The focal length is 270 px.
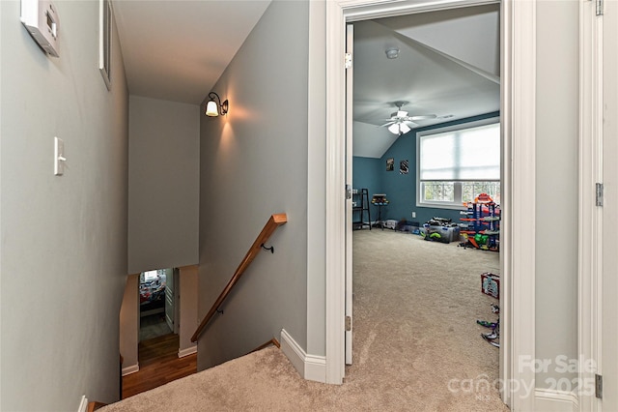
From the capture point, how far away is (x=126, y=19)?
225 cm

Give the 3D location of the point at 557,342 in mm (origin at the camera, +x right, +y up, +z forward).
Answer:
(1104, -606, 1204)

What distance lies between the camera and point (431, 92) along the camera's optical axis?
422cm

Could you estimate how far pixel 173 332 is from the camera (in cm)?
652

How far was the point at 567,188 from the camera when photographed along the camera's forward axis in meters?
1.17

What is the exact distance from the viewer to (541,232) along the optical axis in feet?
3.97

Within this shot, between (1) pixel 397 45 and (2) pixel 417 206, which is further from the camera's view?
(2) pixel 417 206

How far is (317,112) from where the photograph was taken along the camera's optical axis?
1.48 meters

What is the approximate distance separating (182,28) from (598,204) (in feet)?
9.90

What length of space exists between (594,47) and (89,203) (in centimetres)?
243

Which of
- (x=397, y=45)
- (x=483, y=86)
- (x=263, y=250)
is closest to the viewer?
(x=263, y=250)

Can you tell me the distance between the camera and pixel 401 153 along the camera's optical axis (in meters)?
7.35

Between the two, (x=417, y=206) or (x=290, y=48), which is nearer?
(x=290, y=48)

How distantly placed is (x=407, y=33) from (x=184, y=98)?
3475 millimetres

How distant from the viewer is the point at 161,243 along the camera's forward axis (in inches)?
173

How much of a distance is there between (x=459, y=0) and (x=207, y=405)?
2379 millimetres

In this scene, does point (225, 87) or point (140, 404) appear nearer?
point (140, 404)

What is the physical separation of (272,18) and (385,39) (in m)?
1.21

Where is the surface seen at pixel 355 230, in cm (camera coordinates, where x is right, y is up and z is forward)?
(126, -66, 730)

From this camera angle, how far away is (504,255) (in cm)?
128

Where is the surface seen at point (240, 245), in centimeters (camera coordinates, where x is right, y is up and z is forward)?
(-67, -39, 268)

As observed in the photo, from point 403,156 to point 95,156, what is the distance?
22.7 feet

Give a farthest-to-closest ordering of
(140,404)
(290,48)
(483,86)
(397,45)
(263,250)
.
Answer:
(483,86) → (397,45) → (263,250) → (290,48) → (140,404)
